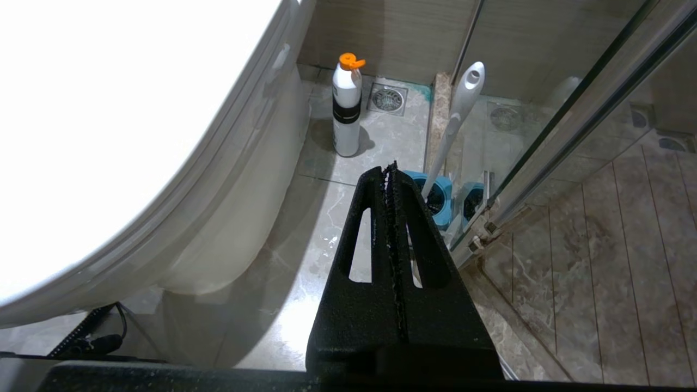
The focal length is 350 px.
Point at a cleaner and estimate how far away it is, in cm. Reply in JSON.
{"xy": [347, 80], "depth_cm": 64.7}
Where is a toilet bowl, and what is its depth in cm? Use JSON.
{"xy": [153, 101], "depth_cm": 35.0}
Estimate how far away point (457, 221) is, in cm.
55.0
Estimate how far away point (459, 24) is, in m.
0.79
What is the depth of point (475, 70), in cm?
38.1
